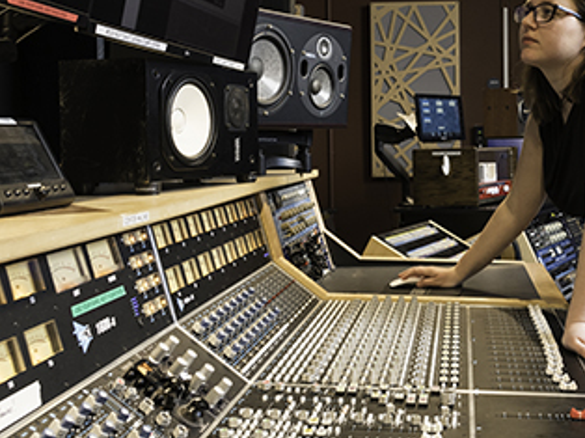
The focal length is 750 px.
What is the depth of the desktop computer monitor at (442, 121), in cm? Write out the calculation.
Endpoints: (415, 118), (463, 118)
Actual size: about 28.7 cm
Size in pixels = 463 - 415 = 48 px
Depth = focal length * actual size / size in pixels = 750 * 28.7 / 48 = 448.4 cm
